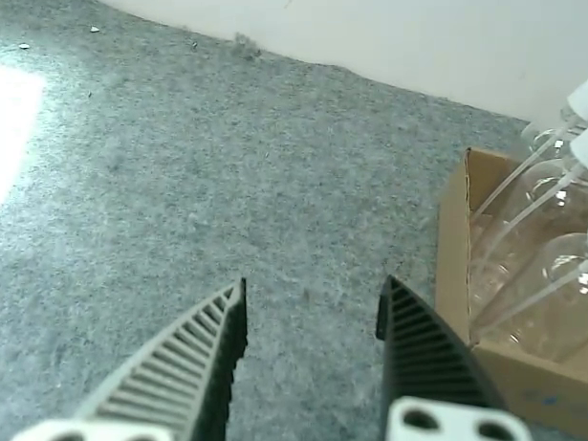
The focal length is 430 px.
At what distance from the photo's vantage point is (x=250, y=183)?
0.32m

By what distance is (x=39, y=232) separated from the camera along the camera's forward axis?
26.4 cm

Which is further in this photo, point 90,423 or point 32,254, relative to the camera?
point 32,254

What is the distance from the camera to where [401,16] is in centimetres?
42.2

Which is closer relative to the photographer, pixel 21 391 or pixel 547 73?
pixel 21 391

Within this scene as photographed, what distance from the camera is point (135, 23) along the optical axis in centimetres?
43.3

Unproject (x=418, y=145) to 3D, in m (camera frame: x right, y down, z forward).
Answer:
(0.108, -0.065, 0.375)

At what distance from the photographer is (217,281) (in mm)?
262

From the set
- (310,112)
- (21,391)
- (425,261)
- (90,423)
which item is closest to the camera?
(90,423)

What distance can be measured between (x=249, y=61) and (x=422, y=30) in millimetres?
173

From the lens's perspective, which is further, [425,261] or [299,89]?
[299,89]

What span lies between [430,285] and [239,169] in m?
0.16

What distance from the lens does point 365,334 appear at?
0.825ft

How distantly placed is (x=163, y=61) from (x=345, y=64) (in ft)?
0.61

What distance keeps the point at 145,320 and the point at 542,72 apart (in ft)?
1.40

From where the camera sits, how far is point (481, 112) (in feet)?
1.39

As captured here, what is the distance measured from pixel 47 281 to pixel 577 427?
30.2 cm

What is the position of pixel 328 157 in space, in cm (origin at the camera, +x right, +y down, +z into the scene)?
(2.8, -5.1, 34.5)

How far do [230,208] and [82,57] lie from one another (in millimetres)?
217

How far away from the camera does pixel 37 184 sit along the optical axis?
289 millimetres

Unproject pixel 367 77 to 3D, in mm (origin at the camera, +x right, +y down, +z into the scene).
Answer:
(78, -151, 457)

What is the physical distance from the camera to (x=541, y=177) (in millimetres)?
233

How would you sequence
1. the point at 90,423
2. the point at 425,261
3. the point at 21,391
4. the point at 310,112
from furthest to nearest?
the point at 310,112
the point at 425,261
the point at 21,391
the point at 90,423
